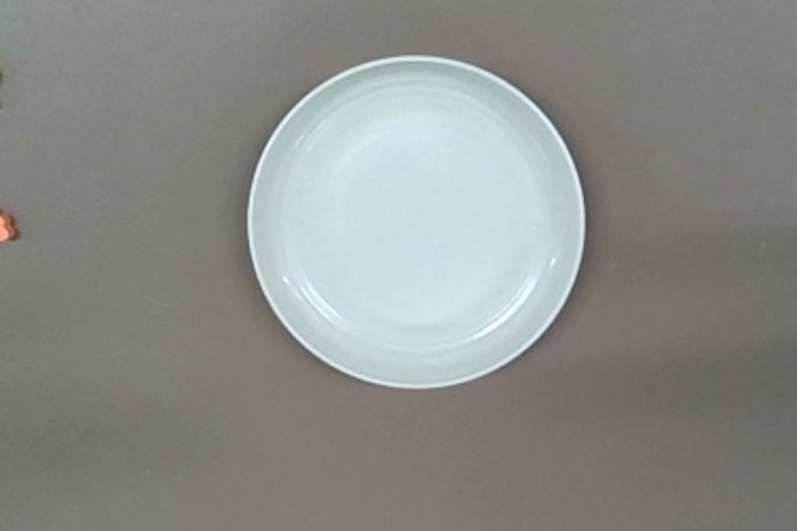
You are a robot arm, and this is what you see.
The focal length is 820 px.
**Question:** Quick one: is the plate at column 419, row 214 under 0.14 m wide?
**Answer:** no

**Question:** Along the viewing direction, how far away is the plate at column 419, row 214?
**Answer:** about 19.7 in

